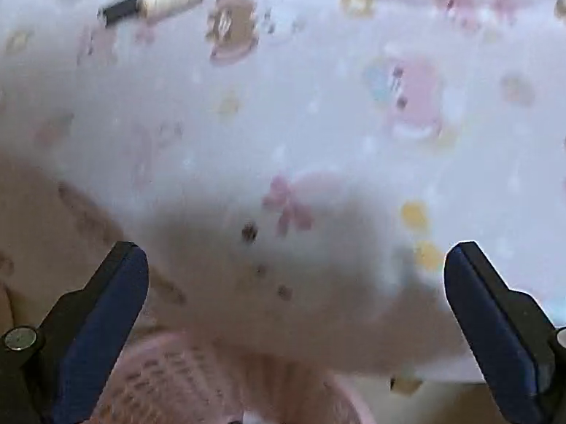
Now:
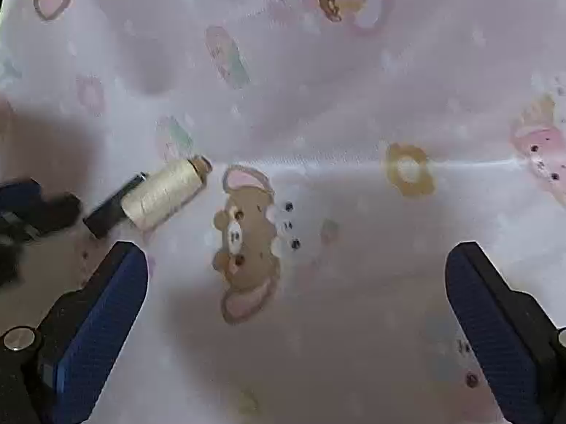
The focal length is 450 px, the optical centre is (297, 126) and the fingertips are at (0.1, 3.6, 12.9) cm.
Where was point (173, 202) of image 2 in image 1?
[178, 2]
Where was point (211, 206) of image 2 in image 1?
[207, 10]
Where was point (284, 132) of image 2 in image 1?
out of view
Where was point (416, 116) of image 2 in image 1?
out of view
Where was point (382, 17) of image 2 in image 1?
out of view
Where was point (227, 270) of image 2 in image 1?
[217, 40]
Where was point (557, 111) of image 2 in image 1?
out of view
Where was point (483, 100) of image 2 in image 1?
out of view
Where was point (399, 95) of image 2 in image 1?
out of view
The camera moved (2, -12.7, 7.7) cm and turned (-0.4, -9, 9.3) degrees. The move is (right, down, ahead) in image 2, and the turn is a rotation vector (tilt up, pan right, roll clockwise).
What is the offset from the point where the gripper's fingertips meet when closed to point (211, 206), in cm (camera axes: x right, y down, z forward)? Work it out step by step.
In image 1: (207, 10)
Lens distortion: small
Corrected for the turn = (207, 10) rotated by (0.4, 9, -9.3) degrees = (261, 19)
Parallax in y = 19 − 206 = -187 px
Pixels from centre = 19 − 126 = -107 px
Depth = (focal length × move down − pixels from centre × move ahead) / parallax = (450 × (-12.7) − (-107) × 7.7) / (-187) = (-5715 − (-823.9)) / (-187) = -4891.1 / (-187) = 26.2 cm
Right of the camera ≈ -5.1 cm
Down from the camera ≈ 4.8 cm
Offset = (right, down, depth) − fingertips = (-5.1, 4.8, 26.2) − (0.1, 3.6, 12.9) = (-5.2, 1.2, 13.3) cm
Between the fingers? no
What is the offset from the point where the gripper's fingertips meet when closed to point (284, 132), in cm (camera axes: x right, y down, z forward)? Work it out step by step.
In image 1: out of view, so can't triangulate
Depth ≈ 23.8 cm
Right of the camera = (x − centre x) × depth / focal length = (284 − 297) × 23.8 / 450 = -0.7 cm
Down from the camera = (y − centre y) × depth / focal length = (132 − 126) × 23.8 / 450 = 0.3 cm
Offset = (right, down, depth) − fingertips = (-0.7, 0.3, 23.8) − (0.1, 3.6, 12.9) = (-0.8, -3.3, 10.9) cm
Between the fingers? no
